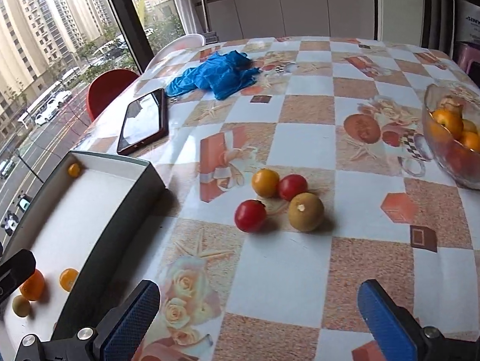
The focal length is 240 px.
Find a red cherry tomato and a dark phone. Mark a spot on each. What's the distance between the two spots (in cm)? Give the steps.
Red cherry tomato: at (292, 185), depth ≈ 17.4 cm
Dark phone: at (145, 124), depth ≈ 29.1 cm
Gap in the image plane ≈ 21.4 cm
Depth gap = 29.1 - 17.4 = 11.7 cm
Straight-line distance = √(gap in the image plane² + depth gap²) = √(21.4² + 11.7²) = 24.4 cm
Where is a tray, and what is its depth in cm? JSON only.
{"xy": [81, 223], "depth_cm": 21.6}
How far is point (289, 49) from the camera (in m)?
0.385
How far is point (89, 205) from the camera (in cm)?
23.0
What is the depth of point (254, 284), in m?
0.156
